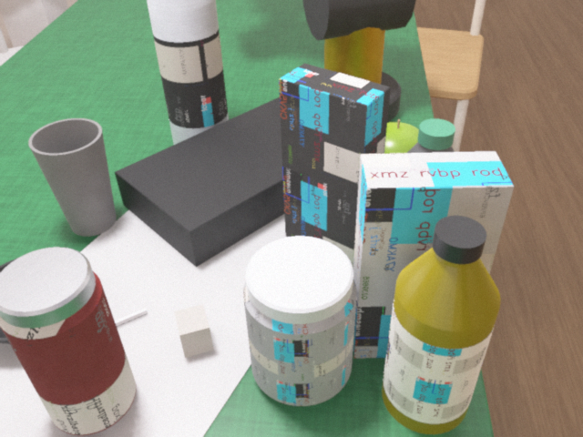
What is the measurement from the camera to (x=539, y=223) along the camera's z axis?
1733mm

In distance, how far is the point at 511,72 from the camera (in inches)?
100.53

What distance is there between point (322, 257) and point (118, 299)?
0.229m

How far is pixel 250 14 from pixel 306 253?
0.838 m

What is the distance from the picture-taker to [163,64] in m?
0.649

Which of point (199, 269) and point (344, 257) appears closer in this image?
point (344, 257)

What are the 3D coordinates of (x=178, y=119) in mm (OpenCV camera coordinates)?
(-140, -122, 689)

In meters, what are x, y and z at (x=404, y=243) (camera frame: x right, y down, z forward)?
(0.078, 0.017, 0.388)

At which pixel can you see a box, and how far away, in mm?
[327, 149], 487 mm

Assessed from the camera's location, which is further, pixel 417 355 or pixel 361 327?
pixel 361 327

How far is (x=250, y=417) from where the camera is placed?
0.432m

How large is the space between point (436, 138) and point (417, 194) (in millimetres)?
121

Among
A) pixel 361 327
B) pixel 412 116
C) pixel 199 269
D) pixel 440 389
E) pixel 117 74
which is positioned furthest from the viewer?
pixel 117 74

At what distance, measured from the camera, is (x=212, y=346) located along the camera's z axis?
0.476m

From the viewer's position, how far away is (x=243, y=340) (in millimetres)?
486

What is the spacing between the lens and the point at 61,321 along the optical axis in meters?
0.347

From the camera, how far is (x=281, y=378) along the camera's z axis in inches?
16.19

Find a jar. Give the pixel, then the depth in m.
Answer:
(301, 320), 0.370 m

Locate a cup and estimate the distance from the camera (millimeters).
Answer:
[76,173], 541 millimeters

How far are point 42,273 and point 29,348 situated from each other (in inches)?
1.85
